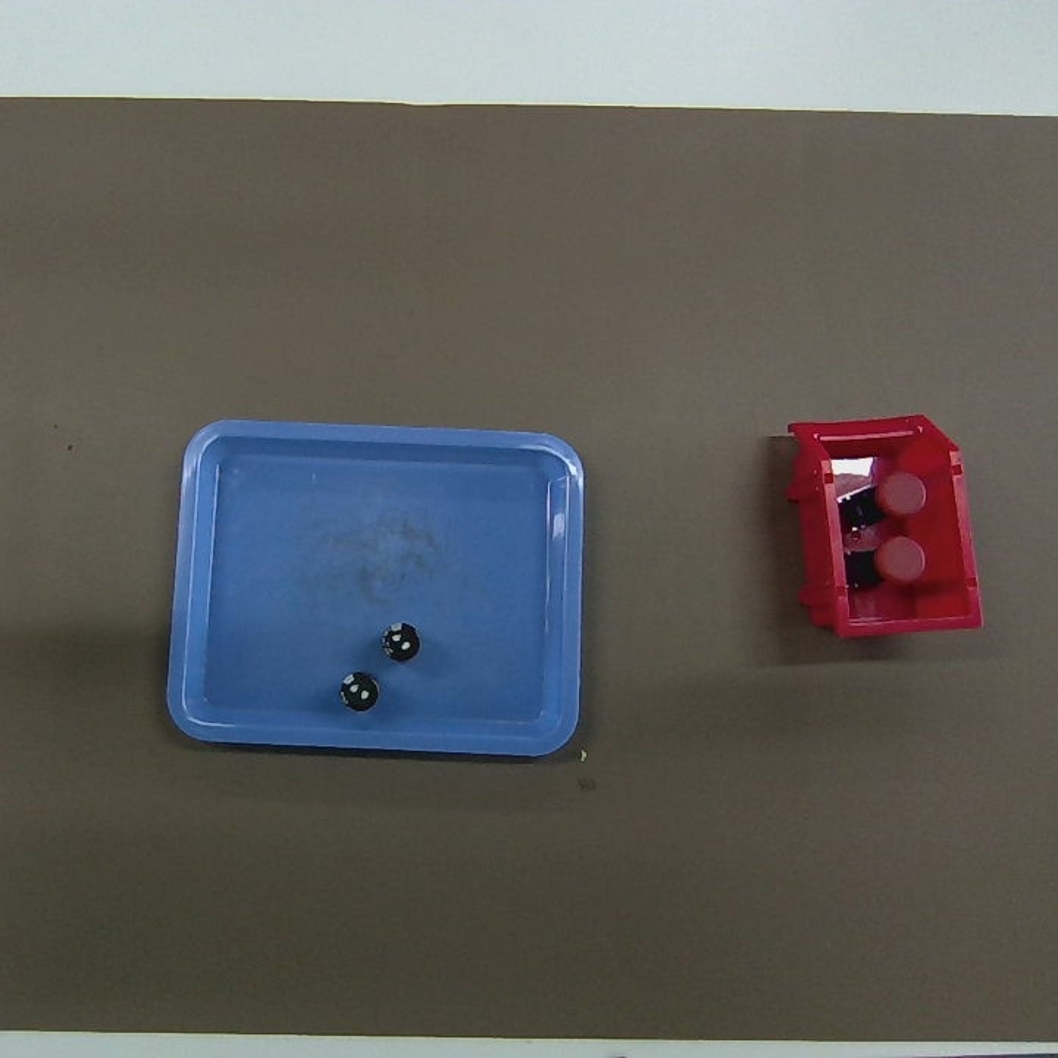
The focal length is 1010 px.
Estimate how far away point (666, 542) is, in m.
0.854
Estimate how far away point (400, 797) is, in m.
0.837
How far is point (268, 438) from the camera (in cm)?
84.3
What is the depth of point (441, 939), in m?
0.817
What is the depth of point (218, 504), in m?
0.856
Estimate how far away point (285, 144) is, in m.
0.891
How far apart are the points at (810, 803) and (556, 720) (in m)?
0.228
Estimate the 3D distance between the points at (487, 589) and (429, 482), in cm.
10.3
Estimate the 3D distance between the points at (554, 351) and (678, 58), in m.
0.299
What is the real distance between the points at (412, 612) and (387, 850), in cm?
19.7
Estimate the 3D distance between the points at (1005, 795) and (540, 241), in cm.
61.1
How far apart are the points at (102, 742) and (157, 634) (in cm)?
10.1
